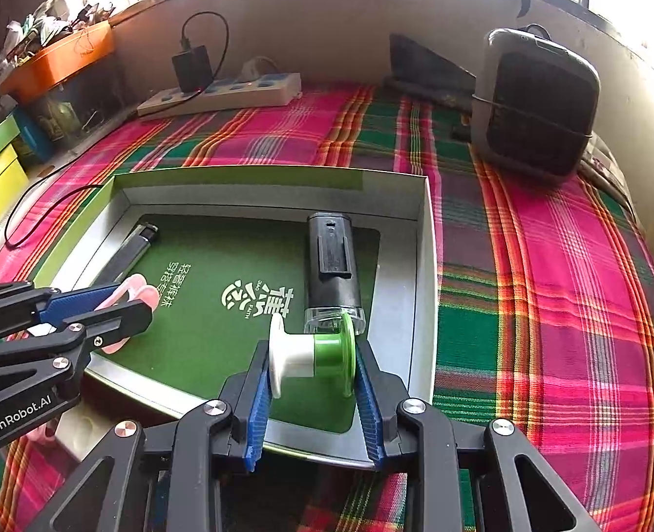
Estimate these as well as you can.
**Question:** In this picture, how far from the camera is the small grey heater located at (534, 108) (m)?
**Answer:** 0.178 m.

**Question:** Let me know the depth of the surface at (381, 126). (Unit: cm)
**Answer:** 28.6 cm.

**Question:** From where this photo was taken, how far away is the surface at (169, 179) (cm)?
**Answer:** 19.4 cm.

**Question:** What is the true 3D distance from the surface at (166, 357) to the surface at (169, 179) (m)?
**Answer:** 0.130 m.

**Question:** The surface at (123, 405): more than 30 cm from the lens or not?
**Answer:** No.

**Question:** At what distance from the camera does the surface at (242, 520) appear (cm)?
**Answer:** 9.0 cm.

